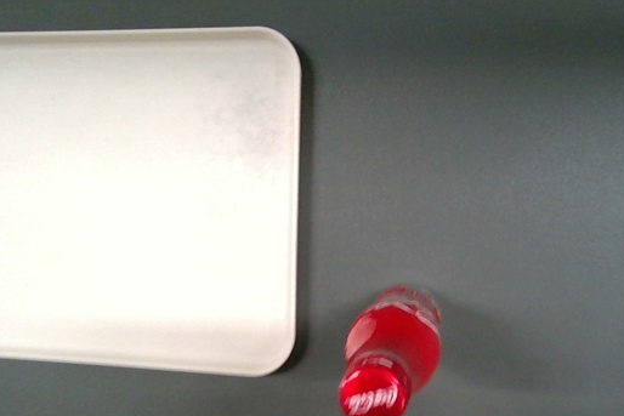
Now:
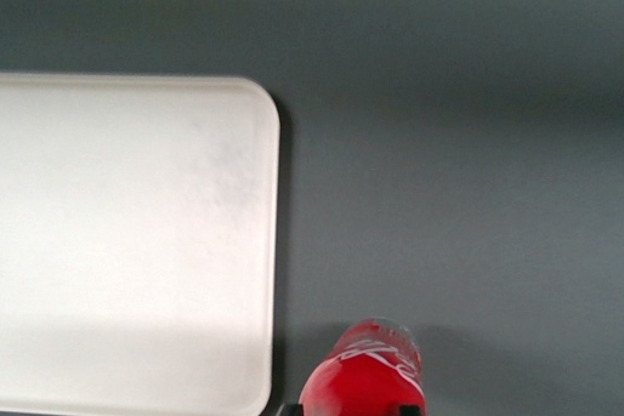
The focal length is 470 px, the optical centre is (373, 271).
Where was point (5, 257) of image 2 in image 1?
[41, 213]
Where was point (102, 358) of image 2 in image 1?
[132, 310]
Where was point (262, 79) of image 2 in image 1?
[282, 27]
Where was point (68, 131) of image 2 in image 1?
[97, 87]
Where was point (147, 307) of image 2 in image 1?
[174, 259]
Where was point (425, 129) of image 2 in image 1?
[448, 70]
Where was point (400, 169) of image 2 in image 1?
[423, 113]
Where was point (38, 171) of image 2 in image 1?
[69, 128]
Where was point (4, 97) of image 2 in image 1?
[37, 56]
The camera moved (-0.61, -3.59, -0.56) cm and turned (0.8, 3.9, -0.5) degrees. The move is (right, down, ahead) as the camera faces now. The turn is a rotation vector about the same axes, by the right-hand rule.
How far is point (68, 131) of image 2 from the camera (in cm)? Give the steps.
In image 1: (97, 87)
Lens distortion: small
With the camera's turn undone = (97, 87) rotated by (-0.8, -3.9, 0.5) degrees = (56, 84)
Disparity in y = 84 − 131 = -47 px
Pixels from centre = 84 − 271 = -187 px
Depth = (focal length × move down − pixels from centre × move ahead) / disparity = (470 × (-3.59) − (-187) × (-0.56)) / (-47) = (-1687.3 − 104.72) / (-47) = -1792.02 / (-47) = 38.1 cm
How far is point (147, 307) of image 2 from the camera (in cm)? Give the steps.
In image 1: (174, 259)
Lens distortion: small
With the camera's turn undone = (174, 259) rotated by (-0.8, -3.9, 0.5) degrees = (135, 263)
Disparity in y = 263 − 307 = -44 px
Pixels from centre = 263 − 271 = -8 px
Depth = (focal length × move down − pixels from centre × move ahead) / disparity = (470 × (-3.59) − (-8) × (-0.56)) / (-44) = (-1687.3 − 4.48) / (-44) = -1691.78 / (-44) = 38.4 cm
